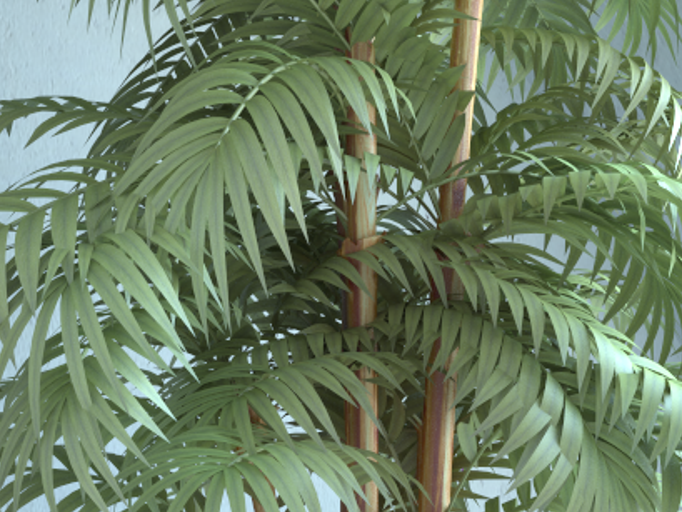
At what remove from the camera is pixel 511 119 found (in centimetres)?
135

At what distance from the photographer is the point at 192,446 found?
1059mm

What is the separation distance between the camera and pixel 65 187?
225 centimetres

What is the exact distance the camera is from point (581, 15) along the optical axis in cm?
148

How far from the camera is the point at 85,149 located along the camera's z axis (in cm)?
227

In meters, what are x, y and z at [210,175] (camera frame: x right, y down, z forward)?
(-0.09, -0.05, 0.99)

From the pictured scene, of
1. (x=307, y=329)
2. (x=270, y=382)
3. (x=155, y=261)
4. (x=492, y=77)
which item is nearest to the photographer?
(x=155, y=261)

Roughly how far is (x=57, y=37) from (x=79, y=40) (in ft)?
0.11

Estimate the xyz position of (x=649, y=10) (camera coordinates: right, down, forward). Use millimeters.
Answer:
(323, -257, 1536)

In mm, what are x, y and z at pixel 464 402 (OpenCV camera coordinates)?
(109, 129, 1309)

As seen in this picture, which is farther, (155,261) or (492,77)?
(492,77)

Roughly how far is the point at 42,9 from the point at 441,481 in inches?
49.0

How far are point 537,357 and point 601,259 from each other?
0.82 ft

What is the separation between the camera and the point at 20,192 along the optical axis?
3.42 feet

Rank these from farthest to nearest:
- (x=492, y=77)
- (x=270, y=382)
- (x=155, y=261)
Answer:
(x=492, y=77) > (x=270, y=382) > (x=155, y=261)

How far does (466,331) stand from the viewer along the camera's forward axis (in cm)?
114

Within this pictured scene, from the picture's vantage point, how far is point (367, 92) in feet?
3.92

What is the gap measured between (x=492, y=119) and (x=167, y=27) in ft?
2.09

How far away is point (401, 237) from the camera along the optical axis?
121cm

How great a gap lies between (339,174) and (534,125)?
41cm

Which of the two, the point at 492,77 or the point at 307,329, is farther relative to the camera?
the point at 492,77

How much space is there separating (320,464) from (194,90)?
0.27m
